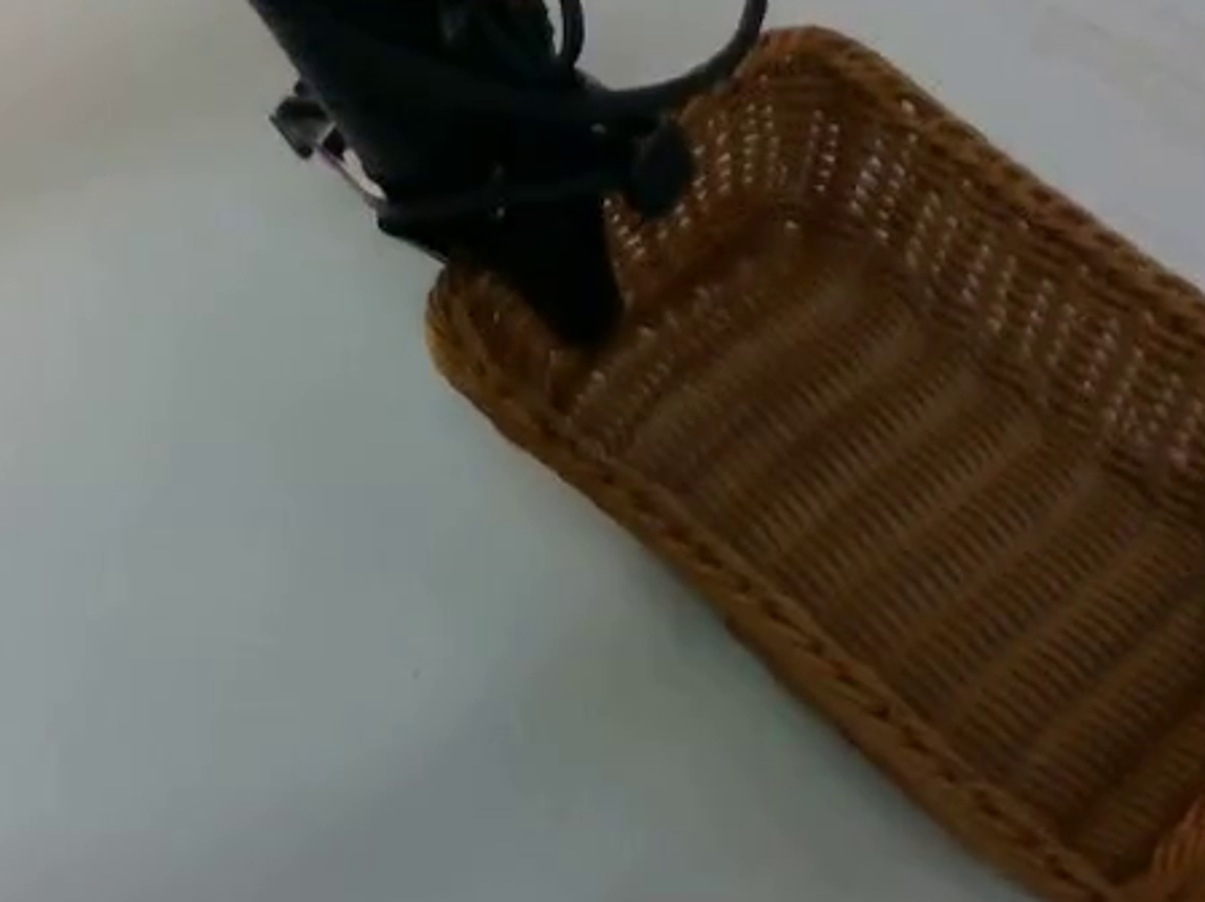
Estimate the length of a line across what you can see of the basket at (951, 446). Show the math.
True span ≈ 17.8 cm
Edge pixels: (783, 678), (1154, 264)
Span in pixels = √((1154 - 783)² + (678 - 264)²) = 556 px
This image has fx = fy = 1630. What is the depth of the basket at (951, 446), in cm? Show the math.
Distance = focal length × true span / span in pixels = 1630 × 17.8 / 556 = 52.2 cm
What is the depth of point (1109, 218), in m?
0.61
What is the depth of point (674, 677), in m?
0.53
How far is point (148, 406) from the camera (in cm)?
59.3
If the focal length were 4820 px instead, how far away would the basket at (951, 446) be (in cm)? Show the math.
Distance = focal length × true span / span in pixels = 4820 × 17.8 / 556 = 154.3 cm
